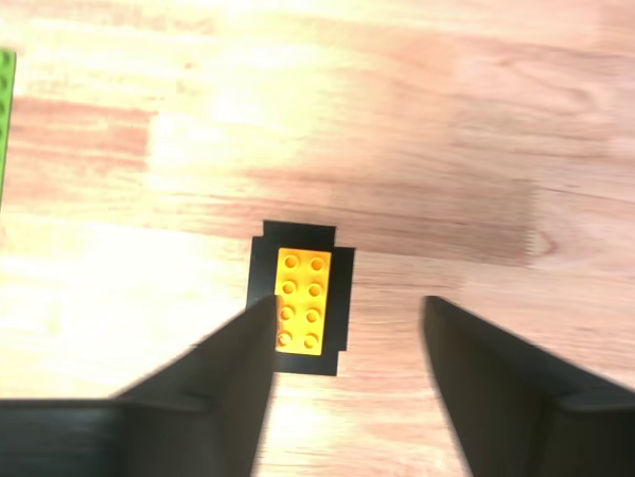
The point at x=274, y=155 is less than 140 mm from camera, true? Return a boolean. false
depth check: the point at x=533, y=425 vs the point at x=102, y=129, which is farther The point at x=102, y=129, it's more distant.
camera to the point at x=104, y=297 distance pls
Use millimeters. It's 282 mm away.
Estimate the distance that separates the point at x=448, y=207 and the point at x=533, y=425. Use millimeters. I'd say 244 mm.
Can you tell how far the point at x=448, y=207 is from the camera, in millimeters? 293 mm or so.
